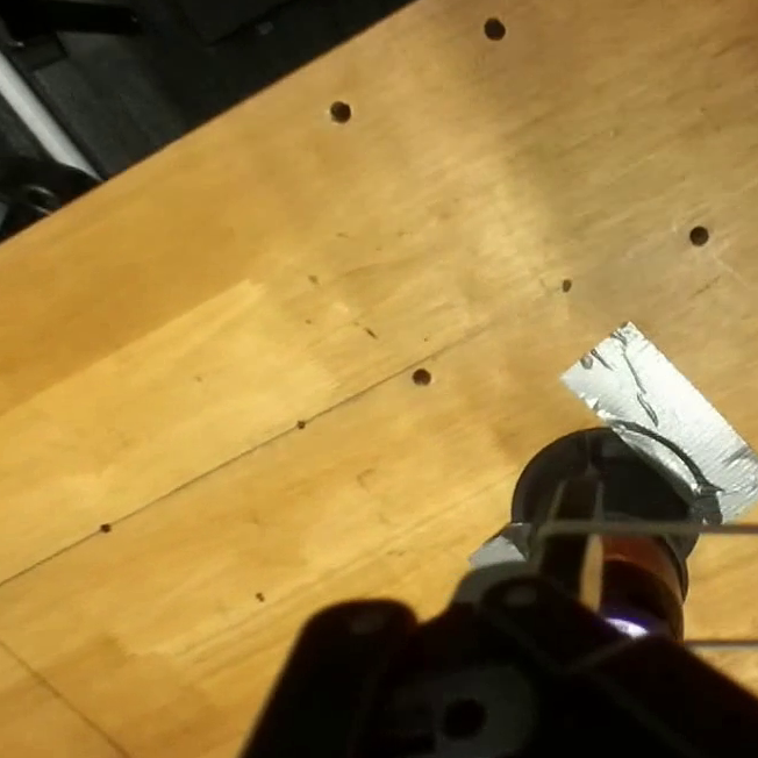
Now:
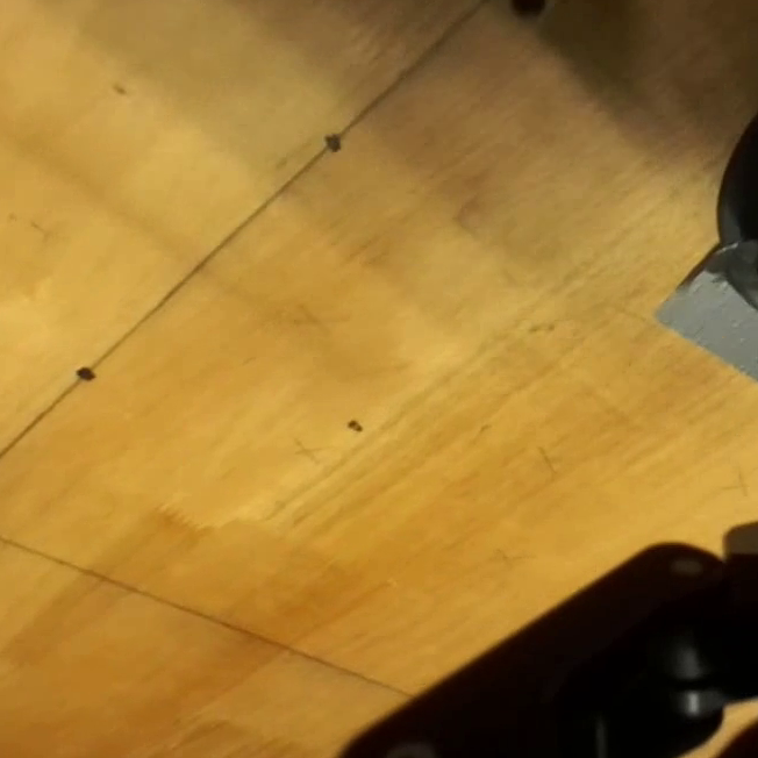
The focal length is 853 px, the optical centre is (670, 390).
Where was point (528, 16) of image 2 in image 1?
[419, 384]
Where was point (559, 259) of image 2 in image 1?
[413, 512]
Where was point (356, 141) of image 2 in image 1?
[313, 426]
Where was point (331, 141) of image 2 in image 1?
[300, 423]
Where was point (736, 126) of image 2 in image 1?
[526, 456]
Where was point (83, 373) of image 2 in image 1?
[103, 527]
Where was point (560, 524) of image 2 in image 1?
hidden
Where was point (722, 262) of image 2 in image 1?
[511, 532]
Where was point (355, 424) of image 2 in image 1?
[260, 596]
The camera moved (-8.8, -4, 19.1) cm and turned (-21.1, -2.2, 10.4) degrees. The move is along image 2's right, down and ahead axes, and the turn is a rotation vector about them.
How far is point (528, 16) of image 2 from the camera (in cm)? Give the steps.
Same point in image 1: (419, 384)
Lens distortion: small
With the camera's turn undone = (419, 384) rotated by (21.1, 2.2, -10.4) degrees = (413, 105)
Disparity in x = 413 − 528 = -115 px
Pixels from centre = 413 − 670 = -257 px
Depth = (focal length × move right − pixels from centre × move ahead) ÷ disparity = (853 × (-8.8) − (-257) × 19.1) ÷ (-115) = (-7506.4 − (-4908.7)) ÷ (-115) = -2597.7 ÷ (-115) = 22.6 cm
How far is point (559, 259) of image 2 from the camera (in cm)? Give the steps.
Same point in image 1: (413, 512)
Lens distortion: small
With the camera's turn undone = (413, 512) rotated by (21.1, 2.2, -10.4) degrees = (444, 238)
Disparity in x = 444 − 559 = -115 px
Pixels from centre = 444 − 670 = -226 px
Depth = (focal length × move right − pixels from centre × move ahead) ÷ disparity = (853 × (-8.8) − (-226) × 19.1) ÷ (-115) = (-7506.4 − (-4316.6)) ÷ (-115) = -3189.8 ÷ (-115) = 27.7 cm
